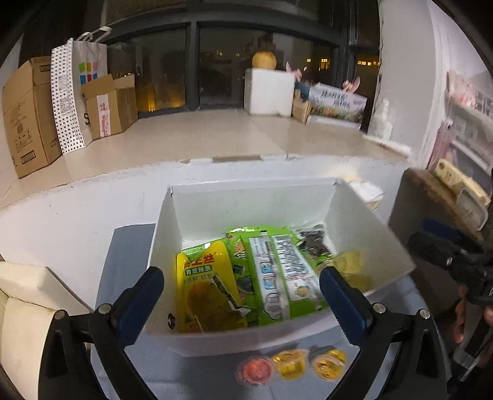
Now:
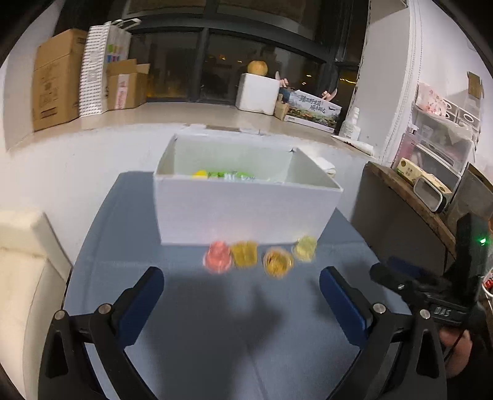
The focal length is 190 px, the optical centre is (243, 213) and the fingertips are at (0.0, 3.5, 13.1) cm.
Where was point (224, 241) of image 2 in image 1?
[261, 357]
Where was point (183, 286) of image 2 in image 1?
out of view
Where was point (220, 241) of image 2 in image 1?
[257, 357]
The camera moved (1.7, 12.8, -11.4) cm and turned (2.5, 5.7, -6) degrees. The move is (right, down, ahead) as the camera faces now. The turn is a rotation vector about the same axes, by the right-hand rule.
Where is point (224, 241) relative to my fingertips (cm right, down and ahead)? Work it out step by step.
Match in image 1: (261, 357)
Lens distortion: too large to triangulate
Depth ≈ 29.7 cm
Right of the camera = (x − centre x) × depth ÷ focal length = (224 − 243) × 29.7 ÷ 190 = -3.0 cm
Down from the camera = (y − centre y) × depth ÷ focal length = (241 − 213) × 29.7 ÷ 190 = 4.4 cm
From the fingertips = (right, down, depth) − fingertips = (-3.0, 4.4, 29.7) − (0.0, 3.5, 13.1) = (-3.0, 0.9, 16.6) cm
Between the fingers? no
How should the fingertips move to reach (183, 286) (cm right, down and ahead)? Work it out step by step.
Match in image 1: out of view, so can't triangulate
Depth ≈ 23.0 cm
Right of the camera ≈ -7.9 cm
Down from the camera ≈ 9.8 cm
From the fingertips = (right, down, depth) − fingertips = (-7.9, 9.8, 23.0) − (0.0, 3.5, 13.1) = (-7.9, 6.3, 9.9) cm
Between the fingers? no
